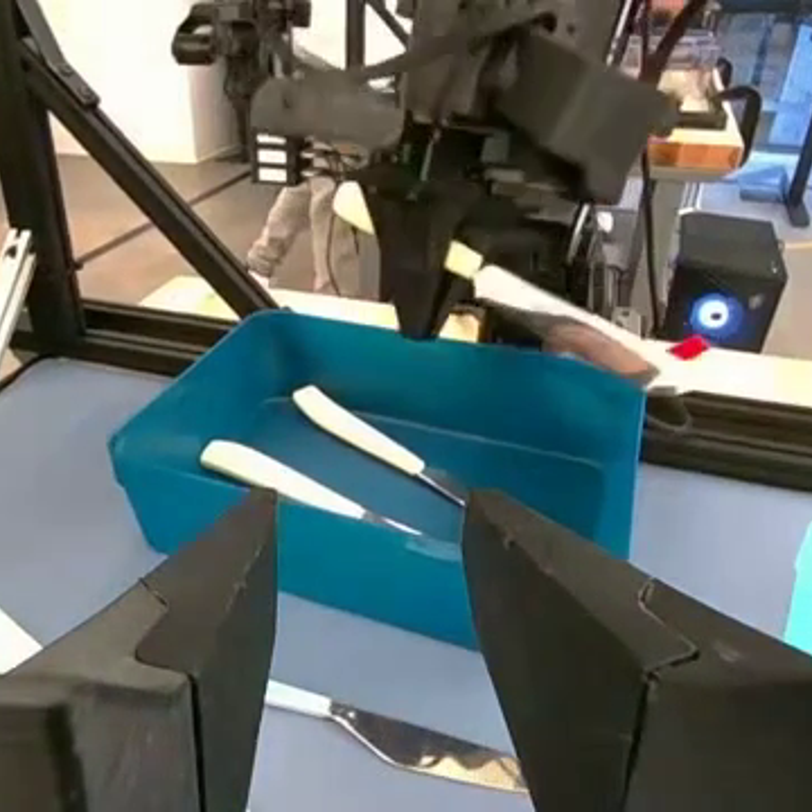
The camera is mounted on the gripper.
How much do I need to move up or down, in my own frame, to center the gripper on the knife near <416, 747>, in metres?
Down: 0.183m.
Is the handle near <228, 459> less than 0.2m from the gripper's fingertips?
No.
Would the gripper have to move left or right to meet the knife near <416, 747>?
Right.
Along the line the hand is pointing, how far ahead of the fingertips does the knife near <416, 747> lie, in metres?
Around 0.136m.
